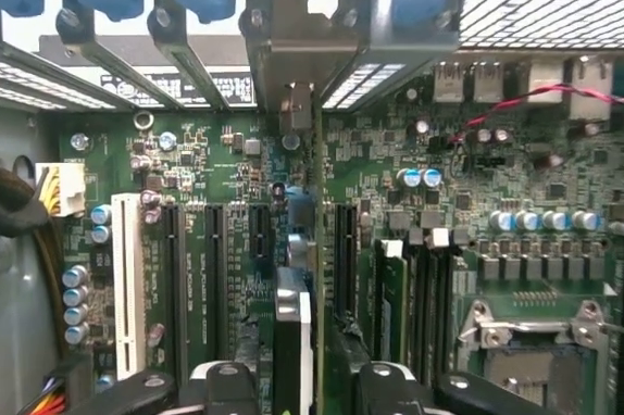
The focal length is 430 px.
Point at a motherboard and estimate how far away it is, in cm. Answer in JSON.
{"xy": [426, 251], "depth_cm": 20.1}
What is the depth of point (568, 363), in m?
0.211
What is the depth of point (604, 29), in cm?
14.4
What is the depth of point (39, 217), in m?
0.160
